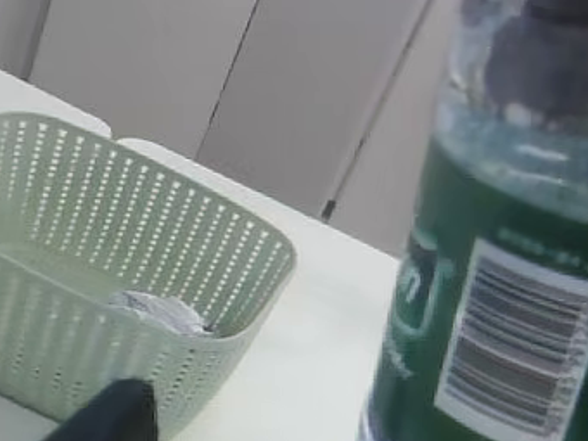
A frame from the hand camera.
Q1. Seen from the camera, which is farther off, the bottle at column 573, row 277 or the spot at column 372, row 19?
A1. The spot at column 372, row 19.

